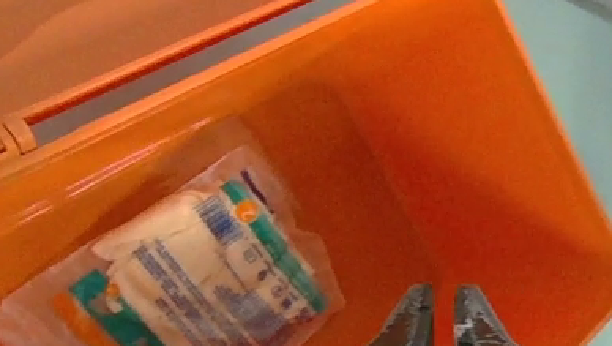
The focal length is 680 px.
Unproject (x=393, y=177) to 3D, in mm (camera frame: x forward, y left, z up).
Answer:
(358, -47, -3)

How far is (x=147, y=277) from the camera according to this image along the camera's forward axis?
30.1cm

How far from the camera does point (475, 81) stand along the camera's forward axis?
10.96 inches

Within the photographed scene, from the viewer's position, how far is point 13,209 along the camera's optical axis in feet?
0.92

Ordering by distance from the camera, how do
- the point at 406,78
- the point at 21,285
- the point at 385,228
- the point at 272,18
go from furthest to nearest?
the point at 385,228
the point at 406,78
the point at 21,285
the point at 272,18

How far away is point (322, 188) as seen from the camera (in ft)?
1.14

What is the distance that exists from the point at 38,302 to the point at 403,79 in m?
0.18

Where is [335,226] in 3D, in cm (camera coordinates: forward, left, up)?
(34.7, -1.6, -2.7)

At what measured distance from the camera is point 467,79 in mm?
281

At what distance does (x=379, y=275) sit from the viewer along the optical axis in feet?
1.16

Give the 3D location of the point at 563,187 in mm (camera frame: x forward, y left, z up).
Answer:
(266, -106, -5)

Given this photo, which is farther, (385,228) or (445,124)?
(385,228)

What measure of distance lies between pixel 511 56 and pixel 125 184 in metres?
0.17

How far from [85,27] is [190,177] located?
0.12 m

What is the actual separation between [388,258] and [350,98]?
85mm

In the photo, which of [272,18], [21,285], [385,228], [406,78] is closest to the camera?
[272,18]

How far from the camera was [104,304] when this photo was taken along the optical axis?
296 mm

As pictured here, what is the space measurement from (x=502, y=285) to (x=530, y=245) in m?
0.04

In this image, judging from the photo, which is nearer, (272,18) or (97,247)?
(272,18)

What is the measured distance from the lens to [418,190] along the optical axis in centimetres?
34.5

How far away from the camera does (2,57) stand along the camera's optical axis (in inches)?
8.21

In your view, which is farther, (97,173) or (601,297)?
(97,173)

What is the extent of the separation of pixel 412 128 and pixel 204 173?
0.320 feet
